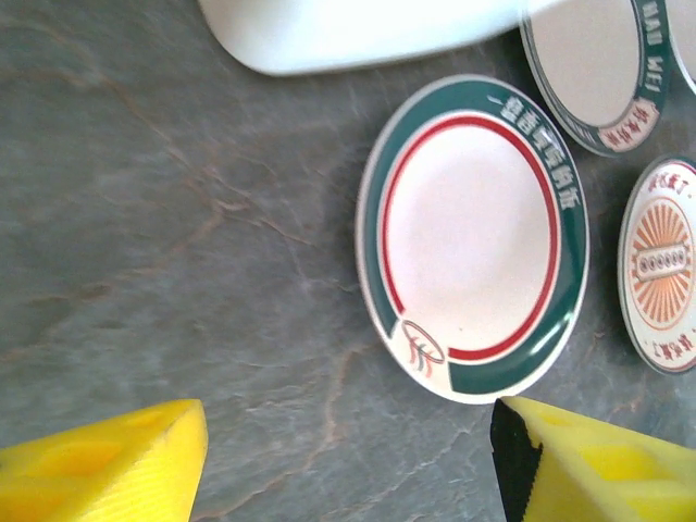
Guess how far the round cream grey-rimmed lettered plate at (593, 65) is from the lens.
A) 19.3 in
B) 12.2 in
B)
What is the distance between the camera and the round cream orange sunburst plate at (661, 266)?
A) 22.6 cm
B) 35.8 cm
B)
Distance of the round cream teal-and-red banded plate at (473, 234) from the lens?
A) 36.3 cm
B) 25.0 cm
B)
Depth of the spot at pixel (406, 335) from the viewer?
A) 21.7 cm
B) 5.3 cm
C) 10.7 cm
A)
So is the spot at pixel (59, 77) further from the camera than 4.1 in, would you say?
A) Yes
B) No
A)
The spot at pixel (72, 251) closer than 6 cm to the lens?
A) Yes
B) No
B)
